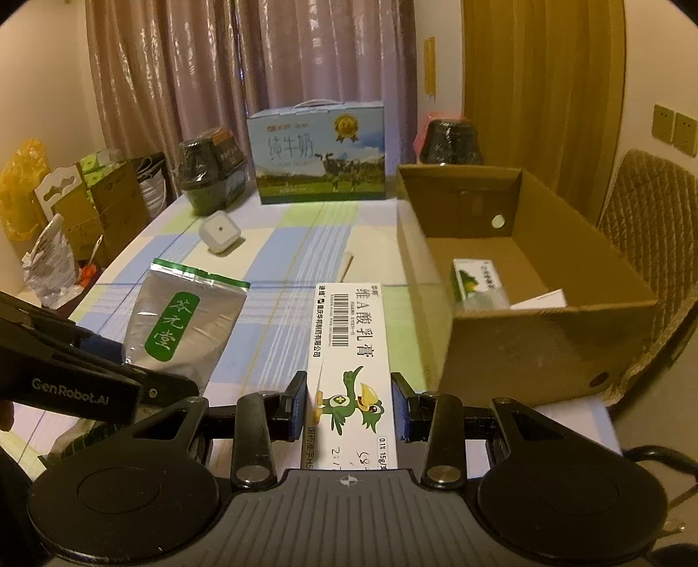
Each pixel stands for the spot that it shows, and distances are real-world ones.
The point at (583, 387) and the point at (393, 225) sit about 417 millimeters from each other.
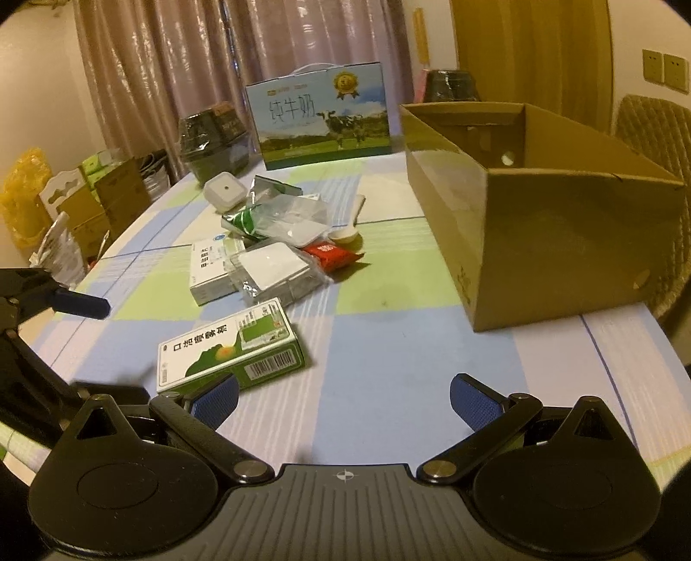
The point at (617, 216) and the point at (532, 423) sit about 197 millimeters from each other.
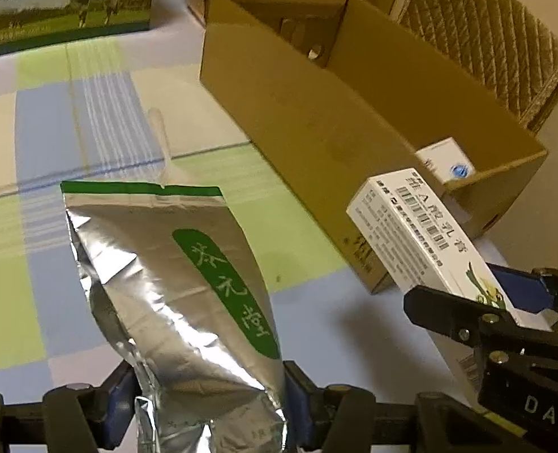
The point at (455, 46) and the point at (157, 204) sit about 904 millimeters from each other.
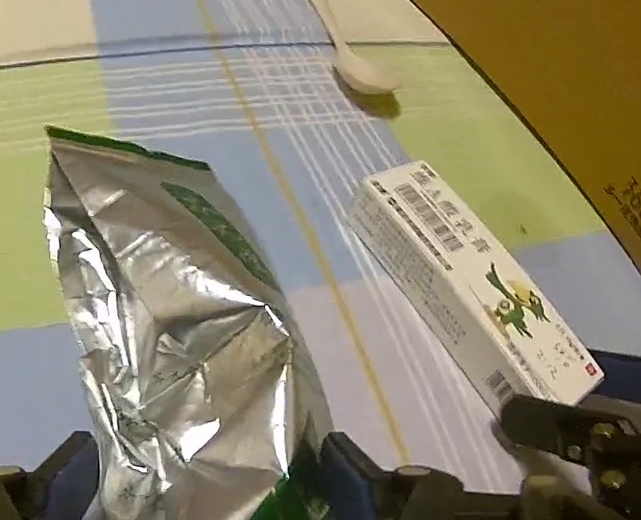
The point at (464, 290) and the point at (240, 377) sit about 117 millimeters from each other.
